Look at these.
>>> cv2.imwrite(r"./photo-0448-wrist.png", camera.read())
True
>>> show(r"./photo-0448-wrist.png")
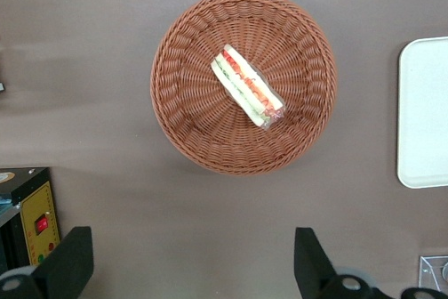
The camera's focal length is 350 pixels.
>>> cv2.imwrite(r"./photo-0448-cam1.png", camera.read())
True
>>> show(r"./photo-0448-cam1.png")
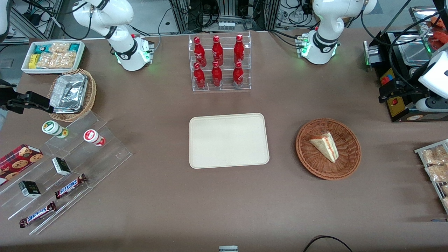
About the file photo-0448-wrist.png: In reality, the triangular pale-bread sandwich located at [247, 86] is 5.3 cm wide.
